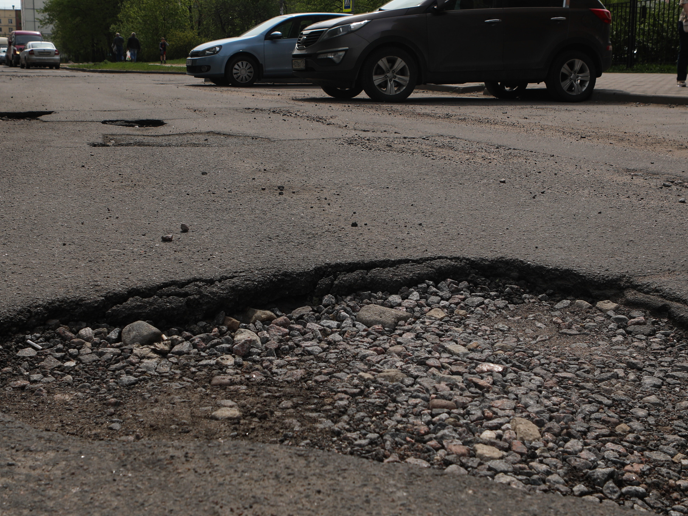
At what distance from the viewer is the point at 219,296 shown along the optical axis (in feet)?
10.3

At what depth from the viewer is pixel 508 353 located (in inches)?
108

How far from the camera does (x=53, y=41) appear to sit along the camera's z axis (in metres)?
71.5

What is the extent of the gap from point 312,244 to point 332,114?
22.1 ft

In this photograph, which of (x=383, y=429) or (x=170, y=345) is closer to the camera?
(x=383, y=429)

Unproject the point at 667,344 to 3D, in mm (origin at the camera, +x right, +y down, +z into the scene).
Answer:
(1019, 271, 2829)

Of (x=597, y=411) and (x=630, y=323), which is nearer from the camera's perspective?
(x=597, y=411)

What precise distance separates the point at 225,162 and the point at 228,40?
45.4ft

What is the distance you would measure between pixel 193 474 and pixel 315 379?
681 mm

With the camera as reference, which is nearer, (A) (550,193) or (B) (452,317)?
(B) (452,317)

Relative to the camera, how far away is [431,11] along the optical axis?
40.1 ft

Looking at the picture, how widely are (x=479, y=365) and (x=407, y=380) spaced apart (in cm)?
25

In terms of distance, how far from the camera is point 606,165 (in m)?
6.29

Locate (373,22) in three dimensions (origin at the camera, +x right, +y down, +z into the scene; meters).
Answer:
(0.41, -3.22, 12.04)

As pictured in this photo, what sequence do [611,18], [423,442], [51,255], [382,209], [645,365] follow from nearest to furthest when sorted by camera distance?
[423,442], [645,365], [51,255], [382,209], [611,18]

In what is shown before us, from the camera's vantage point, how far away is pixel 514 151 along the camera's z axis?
7035 mm

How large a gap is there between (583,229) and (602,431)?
6.65 ft

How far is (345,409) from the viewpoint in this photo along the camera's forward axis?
2332 mm

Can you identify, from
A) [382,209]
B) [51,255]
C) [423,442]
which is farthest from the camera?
[382,209]

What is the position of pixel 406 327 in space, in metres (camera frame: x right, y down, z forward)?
(0.21, 0.23, 2.97)

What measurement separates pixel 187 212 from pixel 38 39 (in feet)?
159

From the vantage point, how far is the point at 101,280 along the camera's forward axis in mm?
3233

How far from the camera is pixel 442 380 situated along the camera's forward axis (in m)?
2.53
